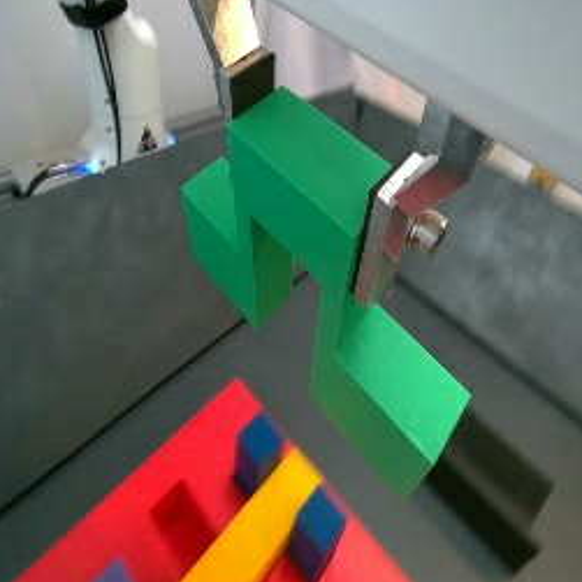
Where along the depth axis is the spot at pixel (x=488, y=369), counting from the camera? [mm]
552mm.

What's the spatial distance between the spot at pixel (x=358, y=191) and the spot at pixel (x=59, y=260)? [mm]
380mm.

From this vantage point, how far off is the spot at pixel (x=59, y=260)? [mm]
387mm.

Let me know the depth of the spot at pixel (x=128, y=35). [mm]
500mm.

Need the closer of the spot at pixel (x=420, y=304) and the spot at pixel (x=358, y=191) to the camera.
The spot at pixel (x=358, y=191).

